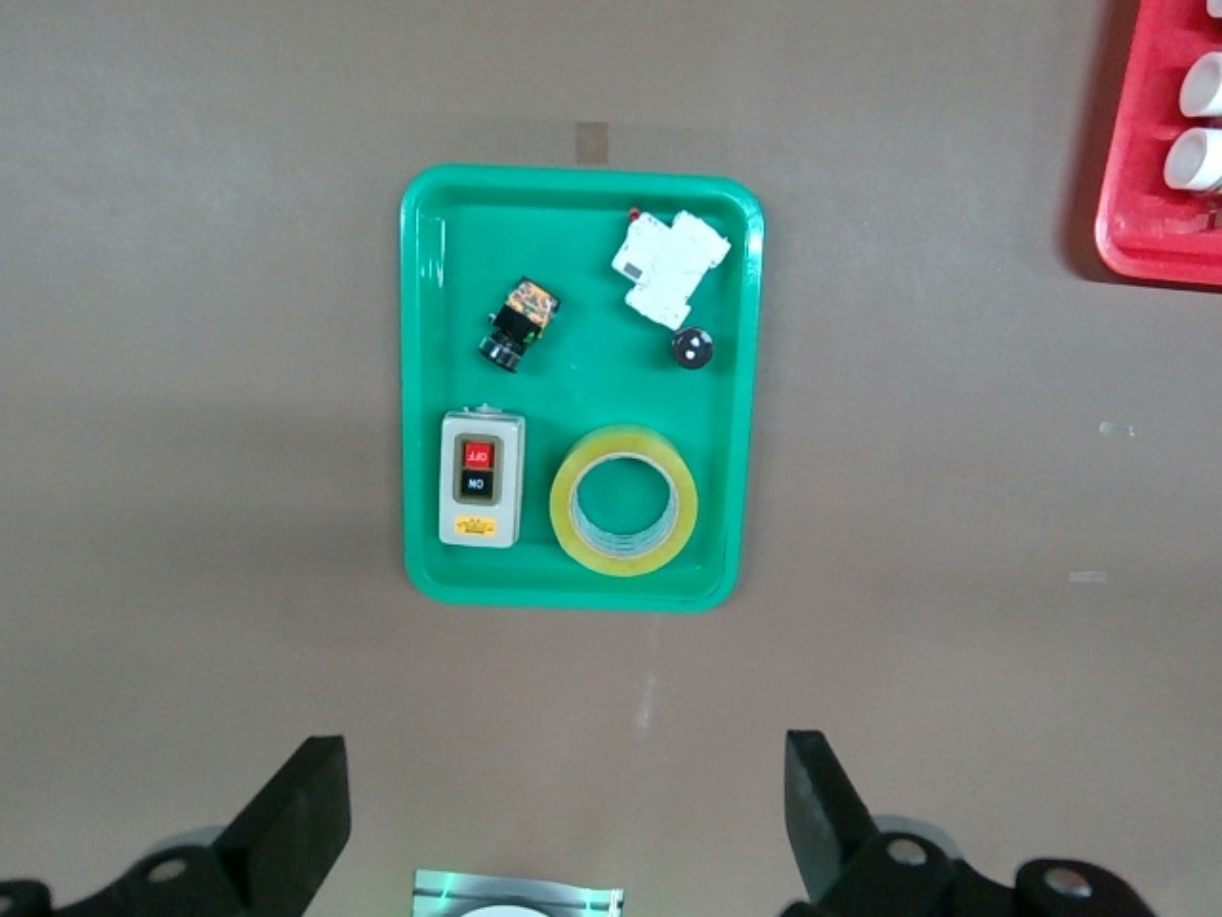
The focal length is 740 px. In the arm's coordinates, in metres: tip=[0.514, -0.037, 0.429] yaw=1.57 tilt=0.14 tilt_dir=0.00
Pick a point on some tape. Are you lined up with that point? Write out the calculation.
Tape: pixel (617, 554)
Spot straight below the gripper: (602, 430)
Offset right in the image ≈ 0.009 m
Offset up in the image ≈ -0.095 m
Image right, in the arm's axes = (cos(yaw), sin(yaw)) = (cos(1.57), sin(1.57)) = (0.001, 1.000)
Image up, in the arm's axes = (-sin(yaw), cos(yaw)) = (-1.000, 0.001)
Move = offset right · image right + offset up · image up = 0.009 · (0.001, 1.000) + (-0.095) · (-1.000, 0.001) = (0.095, 0.009) m
Goal = tip + move = (0.514, -0.037) + (0.095, 0.009) = (0.609, -0.028) m
Length of the move = √(0.095² + 0.009²) = 0.095 m
Lined up (within 0.02 m)? 0.095 ≥ 0.02, so no
